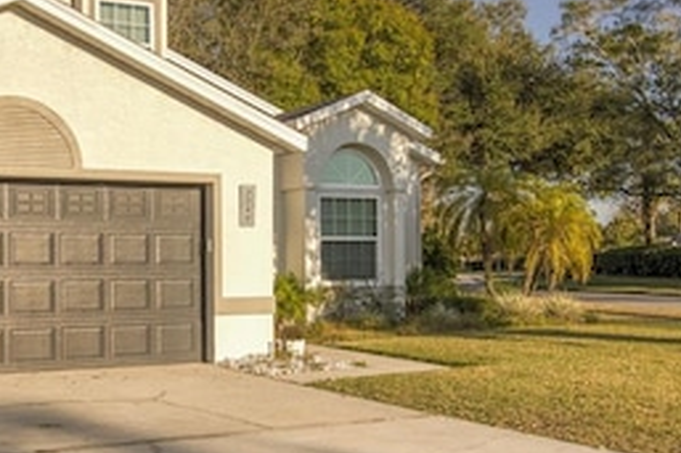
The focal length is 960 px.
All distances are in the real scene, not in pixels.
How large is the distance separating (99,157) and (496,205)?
10463 millimetres

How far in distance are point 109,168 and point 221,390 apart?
3.26m

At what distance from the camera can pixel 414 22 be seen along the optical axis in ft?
113

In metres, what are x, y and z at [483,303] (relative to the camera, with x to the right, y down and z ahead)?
(2.83, 1.57, 20.17)

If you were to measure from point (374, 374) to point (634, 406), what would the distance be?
325 cm

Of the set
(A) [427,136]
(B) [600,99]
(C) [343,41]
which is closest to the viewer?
(A) [427,136]

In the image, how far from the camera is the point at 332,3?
106ft

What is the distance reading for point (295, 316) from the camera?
15403 mm

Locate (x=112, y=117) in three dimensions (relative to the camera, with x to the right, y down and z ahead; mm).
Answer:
(-2888, -1382, 11879)

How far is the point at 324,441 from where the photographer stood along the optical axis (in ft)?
26.4

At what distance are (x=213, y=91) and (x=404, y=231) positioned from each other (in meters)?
7.88

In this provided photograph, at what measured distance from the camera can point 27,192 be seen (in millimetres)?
11282

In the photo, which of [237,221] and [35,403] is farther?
[237,221]

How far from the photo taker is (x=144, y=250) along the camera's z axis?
12.3 meters

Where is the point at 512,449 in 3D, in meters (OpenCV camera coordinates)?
(1.34, 1.78, 7.95)

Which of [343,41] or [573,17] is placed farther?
[573,17]

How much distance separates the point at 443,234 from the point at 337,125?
3.62 metres

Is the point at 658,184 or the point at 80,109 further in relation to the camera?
the point at 658,184

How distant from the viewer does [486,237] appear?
20.3 m

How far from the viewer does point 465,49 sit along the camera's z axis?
40.8m

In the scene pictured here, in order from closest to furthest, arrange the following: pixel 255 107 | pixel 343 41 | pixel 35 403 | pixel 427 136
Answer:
pixel 35 403
pixel 255 107
pixel 427 136
pixel 343 41

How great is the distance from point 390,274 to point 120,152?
8.53m

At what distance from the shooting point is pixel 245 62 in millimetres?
29262
